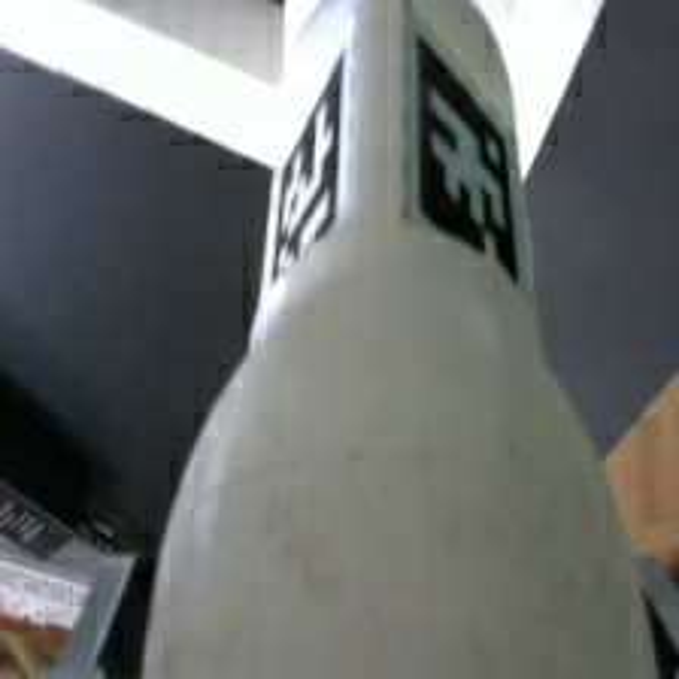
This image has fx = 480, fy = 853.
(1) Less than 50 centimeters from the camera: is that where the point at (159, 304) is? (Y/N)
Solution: Y.
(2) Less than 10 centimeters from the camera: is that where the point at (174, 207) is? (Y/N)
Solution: N.
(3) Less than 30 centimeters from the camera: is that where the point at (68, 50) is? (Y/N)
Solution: Y.
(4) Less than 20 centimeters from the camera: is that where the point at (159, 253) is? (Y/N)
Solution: N.
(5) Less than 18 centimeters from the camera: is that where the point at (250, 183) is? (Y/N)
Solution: N.
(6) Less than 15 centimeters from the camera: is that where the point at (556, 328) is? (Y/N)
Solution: N.
